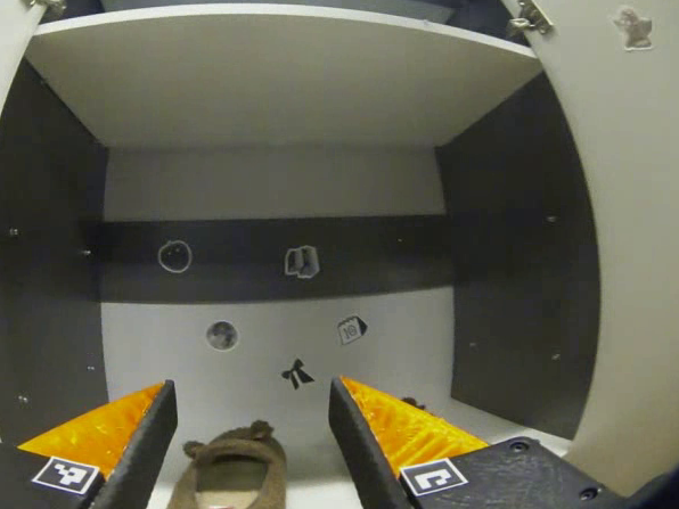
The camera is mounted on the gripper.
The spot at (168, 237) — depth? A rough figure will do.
It's roughly 399 mm from the lens.

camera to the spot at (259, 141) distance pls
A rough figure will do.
The camera is 444 mm from the spot at (259, 141).

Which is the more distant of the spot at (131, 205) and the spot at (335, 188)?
It's the spot at (335, 188).

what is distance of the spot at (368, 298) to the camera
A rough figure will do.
Depth: 467 mm.

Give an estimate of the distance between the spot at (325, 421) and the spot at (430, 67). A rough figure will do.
Roughly 478 mm in a straight line.

